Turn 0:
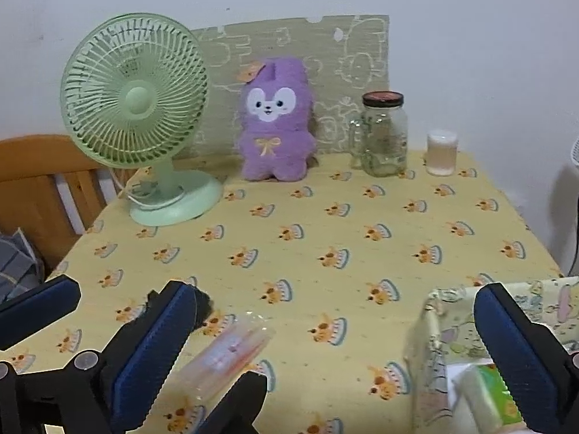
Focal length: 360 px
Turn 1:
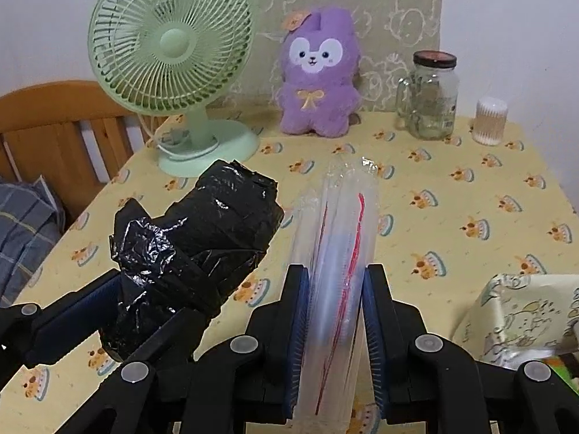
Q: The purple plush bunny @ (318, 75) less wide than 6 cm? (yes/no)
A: no
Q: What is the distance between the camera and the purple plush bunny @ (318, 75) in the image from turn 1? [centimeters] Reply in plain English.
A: Depth: 54.8 cm.
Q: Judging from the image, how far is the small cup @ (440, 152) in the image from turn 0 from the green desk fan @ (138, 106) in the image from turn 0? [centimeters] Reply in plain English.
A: Straight line: 48.6 cm.
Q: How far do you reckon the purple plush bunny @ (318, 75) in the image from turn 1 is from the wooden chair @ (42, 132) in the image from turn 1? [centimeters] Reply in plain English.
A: It comes to 79.2 cm.
